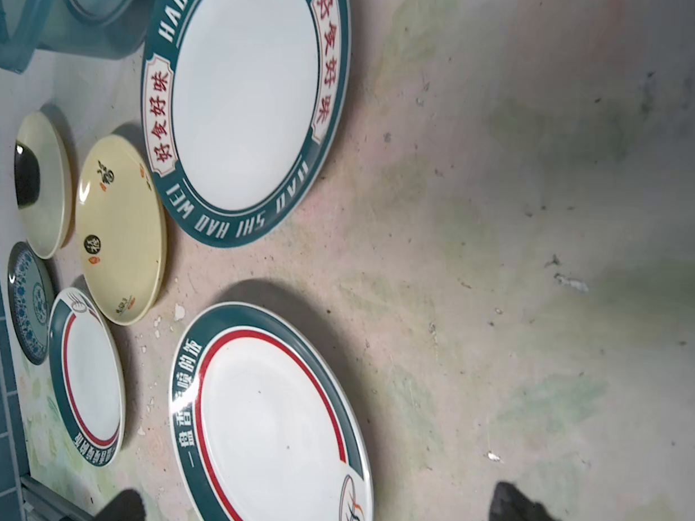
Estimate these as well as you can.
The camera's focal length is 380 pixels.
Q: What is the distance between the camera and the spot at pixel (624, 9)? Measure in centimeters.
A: Approx. 14.9 cm
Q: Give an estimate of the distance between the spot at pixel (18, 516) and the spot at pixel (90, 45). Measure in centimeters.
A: Approx. 75.6 cm
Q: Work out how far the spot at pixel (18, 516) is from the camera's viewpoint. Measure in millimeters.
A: Approx. 584 mm
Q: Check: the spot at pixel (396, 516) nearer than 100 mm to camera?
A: No
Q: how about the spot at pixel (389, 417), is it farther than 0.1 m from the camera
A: Yes
